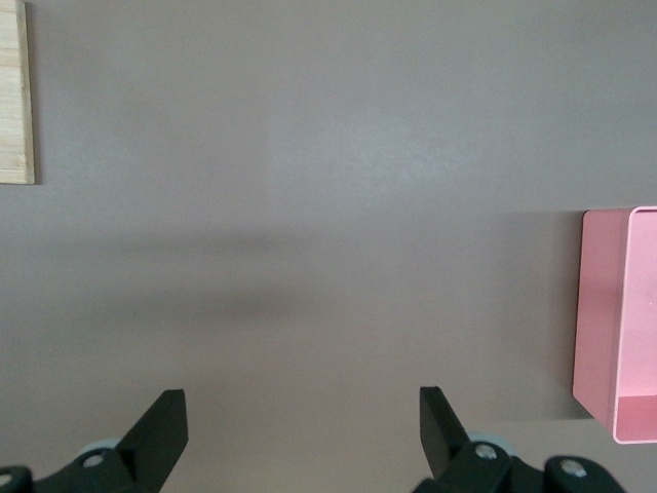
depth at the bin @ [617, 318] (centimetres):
52.2
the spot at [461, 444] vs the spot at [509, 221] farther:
spot at [509, 221]
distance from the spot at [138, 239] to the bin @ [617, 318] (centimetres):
67.0
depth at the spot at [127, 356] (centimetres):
59.5
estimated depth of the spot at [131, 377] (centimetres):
59.9
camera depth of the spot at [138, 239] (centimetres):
57.3
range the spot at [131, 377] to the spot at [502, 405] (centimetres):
57.9
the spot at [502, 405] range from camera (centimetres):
62.9
